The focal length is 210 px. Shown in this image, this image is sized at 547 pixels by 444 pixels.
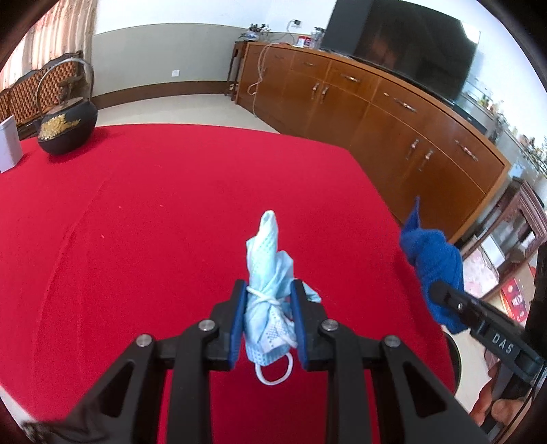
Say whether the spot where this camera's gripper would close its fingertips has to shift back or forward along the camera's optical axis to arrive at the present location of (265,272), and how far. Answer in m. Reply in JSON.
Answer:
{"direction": "back", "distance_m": 0.023}

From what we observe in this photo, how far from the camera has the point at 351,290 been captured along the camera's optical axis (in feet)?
0.62

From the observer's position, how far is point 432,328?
17.0cm

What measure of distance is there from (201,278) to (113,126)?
43.1cm

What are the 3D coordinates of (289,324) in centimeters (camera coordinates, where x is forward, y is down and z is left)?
(9.8, 4.6, -1.1)

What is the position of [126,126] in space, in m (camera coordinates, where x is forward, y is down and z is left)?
(0.330, -0.227, 0.302)

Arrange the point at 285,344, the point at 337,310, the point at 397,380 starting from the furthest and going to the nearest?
the point at 337,310, the point at 285,344, the point at 397,380

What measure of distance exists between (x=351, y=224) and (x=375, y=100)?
3.342ft

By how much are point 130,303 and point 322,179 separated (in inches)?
11.89

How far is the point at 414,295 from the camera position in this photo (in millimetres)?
198

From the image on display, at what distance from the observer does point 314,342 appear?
0.229 feet

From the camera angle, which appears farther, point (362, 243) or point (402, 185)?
point (402, 185)

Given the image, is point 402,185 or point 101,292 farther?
point 402,185

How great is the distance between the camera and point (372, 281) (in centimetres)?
20.1

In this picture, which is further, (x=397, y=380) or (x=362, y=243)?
(x=362, y=243)

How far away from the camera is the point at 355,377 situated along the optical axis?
0.162 ft

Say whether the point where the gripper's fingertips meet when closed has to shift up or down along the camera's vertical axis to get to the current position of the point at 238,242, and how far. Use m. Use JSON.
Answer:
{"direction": "up", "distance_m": 0.025}

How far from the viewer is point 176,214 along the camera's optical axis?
0.20 m

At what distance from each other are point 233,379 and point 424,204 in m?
1.09

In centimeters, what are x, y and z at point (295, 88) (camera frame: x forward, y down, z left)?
(125.9, -105.2, -20.6)

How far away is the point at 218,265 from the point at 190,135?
273 mm

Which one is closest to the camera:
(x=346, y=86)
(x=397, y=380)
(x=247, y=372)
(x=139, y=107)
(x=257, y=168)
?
(x=397, y=380)

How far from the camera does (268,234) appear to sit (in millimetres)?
113

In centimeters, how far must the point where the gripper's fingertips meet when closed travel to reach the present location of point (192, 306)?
6.4

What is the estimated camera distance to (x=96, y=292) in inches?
5.03

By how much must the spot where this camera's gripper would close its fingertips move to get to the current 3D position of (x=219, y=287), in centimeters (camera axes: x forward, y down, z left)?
(3.3, 1.0, 3.9)

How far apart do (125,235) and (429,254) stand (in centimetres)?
28.6
